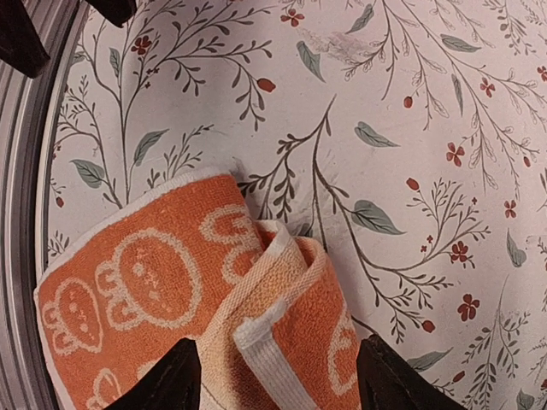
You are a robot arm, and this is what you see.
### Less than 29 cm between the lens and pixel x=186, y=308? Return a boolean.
True

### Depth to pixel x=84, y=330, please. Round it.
15 cm or so.

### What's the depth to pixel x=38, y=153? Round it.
Approximately 17 cm.

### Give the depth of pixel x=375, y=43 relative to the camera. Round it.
Close to 16 cm.

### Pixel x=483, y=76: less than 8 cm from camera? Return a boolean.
False

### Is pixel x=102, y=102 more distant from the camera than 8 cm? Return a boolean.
True

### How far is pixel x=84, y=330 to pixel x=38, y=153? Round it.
About 13 cm apart.

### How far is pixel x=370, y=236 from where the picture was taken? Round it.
Around 15 cm.

